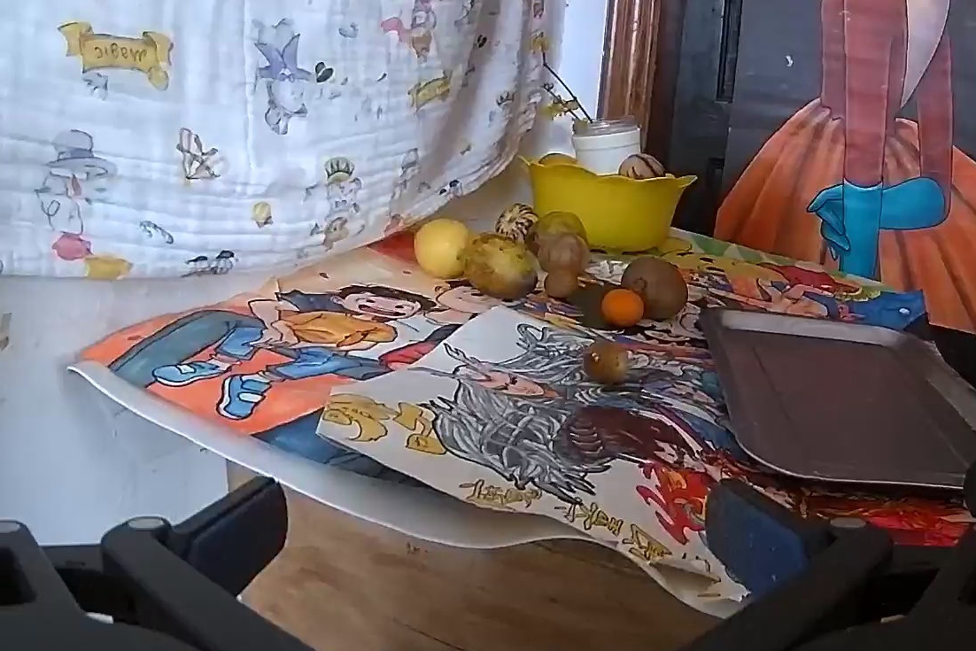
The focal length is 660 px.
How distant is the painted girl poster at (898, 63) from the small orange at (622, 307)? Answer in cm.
80.5 cm.
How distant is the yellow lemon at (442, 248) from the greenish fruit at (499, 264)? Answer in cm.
6.8 cm.
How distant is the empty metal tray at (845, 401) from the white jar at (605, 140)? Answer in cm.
43.2 cm.
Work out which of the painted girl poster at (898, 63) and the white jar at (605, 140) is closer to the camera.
The white jar.
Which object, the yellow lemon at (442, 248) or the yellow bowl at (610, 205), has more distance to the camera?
The yellow bowl.
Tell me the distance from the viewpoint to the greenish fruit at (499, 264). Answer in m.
0.515 m.
